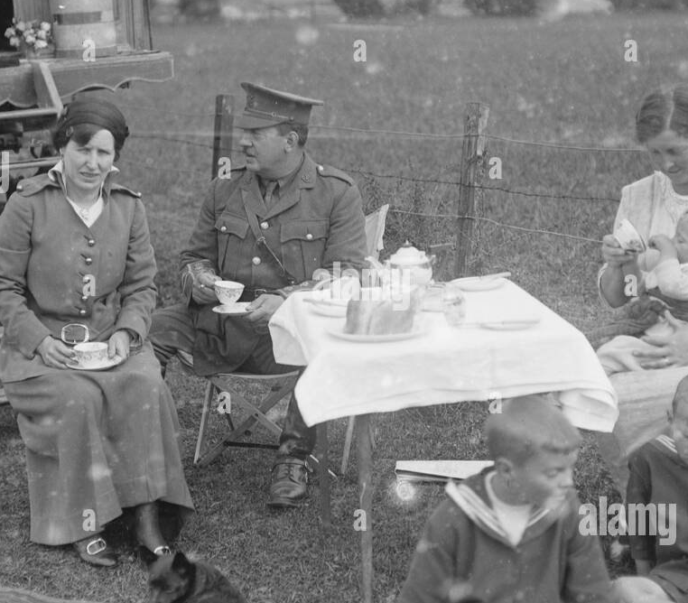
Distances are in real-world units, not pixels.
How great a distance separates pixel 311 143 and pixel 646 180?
11403 mm

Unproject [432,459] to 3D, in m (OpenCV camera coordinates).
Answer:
(0.45, 0.80, 6.34)

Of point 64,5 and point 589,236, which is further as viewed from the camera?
point 589,236

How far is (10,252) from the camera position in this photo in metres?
5.61

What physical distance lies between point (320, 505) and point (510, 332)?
1468mm

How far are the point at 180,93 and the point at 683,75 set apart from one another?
974 cm

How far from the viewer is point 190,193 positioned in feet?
44.3

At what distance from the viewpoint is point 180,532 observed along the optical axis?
5.61 m

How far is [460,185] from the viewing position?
8.35 metres

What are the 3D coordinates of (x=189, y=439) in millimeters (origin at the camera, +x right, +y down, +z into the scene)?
(-848, 755, 6868)

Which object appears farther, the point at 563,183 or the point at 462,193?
the point at 563,183

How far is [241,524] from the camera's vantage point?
571cm

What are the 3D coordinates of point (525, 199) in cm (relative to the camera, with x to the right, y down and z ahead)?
(170, -96, 1173)

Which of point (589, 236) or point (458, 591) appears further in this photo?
point (589, 236)

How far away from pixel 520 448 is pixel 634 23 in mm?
27679

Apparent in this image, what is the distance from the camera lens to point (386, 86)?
882 inches

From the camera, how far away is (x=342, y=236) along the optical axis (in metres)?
6.16

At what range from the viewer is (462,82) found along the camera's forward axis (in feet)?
71.5

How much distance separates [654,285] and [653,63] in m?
17.6

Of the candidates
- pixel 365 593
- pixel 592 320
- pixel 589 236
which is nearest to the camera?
pixel 365 593

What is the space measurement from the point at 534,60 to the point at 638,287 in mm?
19574

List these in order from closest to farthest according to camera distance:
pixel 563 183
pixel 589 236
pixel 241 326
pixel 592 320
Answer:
pixel 241 326, pixel 592 320, pixel 589 236, pixel 563 183

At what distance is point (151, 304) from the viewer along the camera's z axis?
589cm
